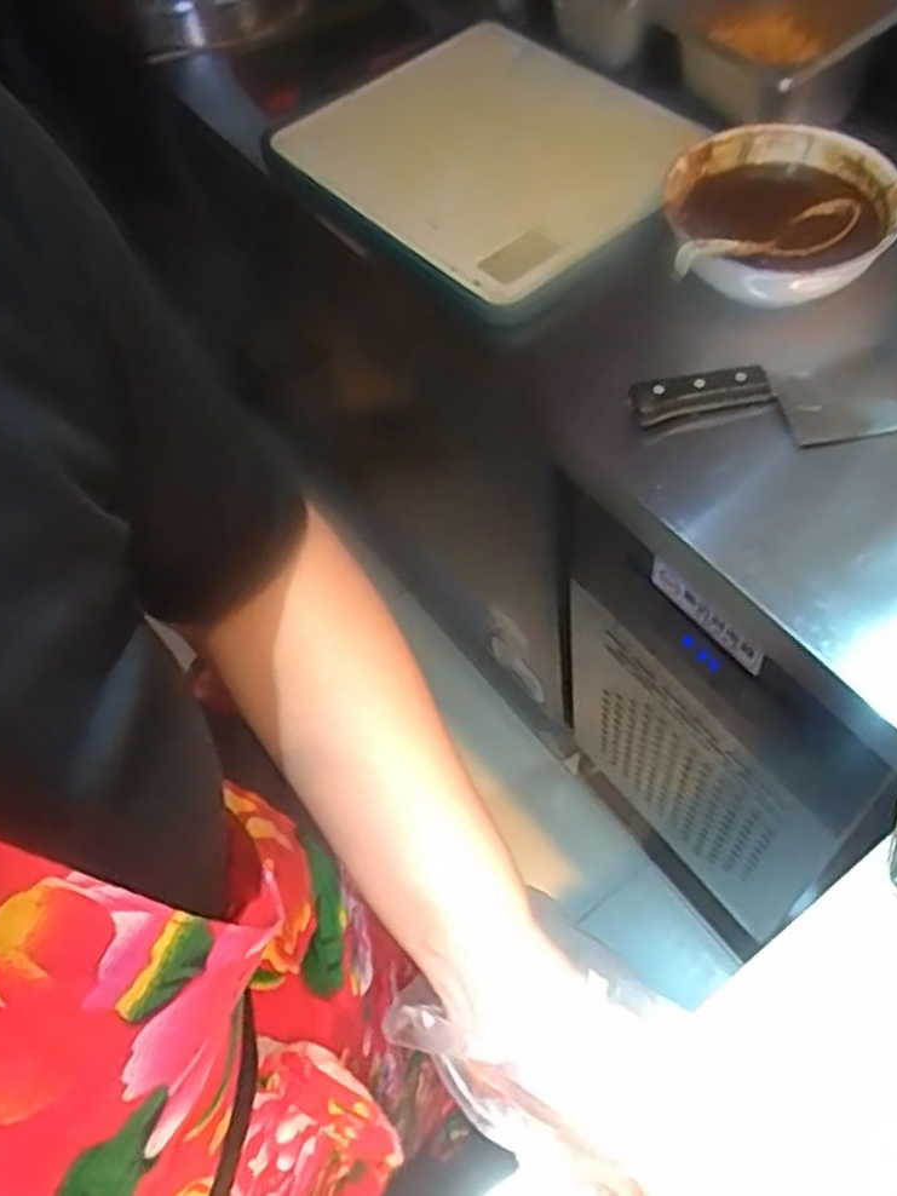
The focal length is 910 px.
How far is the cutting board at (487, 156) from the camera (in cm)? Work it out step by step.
Edges: (268, 156), (704, 130)
Physical size: about 39.7 cm
Size in pixels = sqrt((704 - 268)^2 + (156 - 130)^2) = 437 px
Depth = focal length * physical size / size in pixels = 910 * 39.7 / 437 = 82.7 cm
